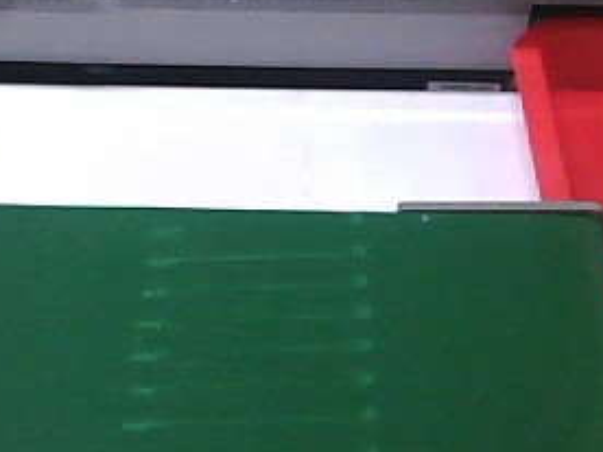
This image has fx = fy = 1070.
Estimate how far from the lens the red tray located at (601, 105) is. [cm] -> Approximately 57.2 cm.
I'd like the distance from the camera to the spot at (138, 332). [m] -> 0.362 m, roughly.
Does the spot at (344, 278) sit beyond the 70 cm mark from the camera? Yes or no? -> No.
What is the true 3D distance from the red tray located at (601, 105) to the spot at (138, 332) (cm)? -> It's about 31.1 cm.
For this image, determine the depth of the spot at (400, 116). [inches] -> Maybe 22.3 in.
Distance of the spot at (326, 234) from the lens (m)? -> I'd estimate 0.398 m.
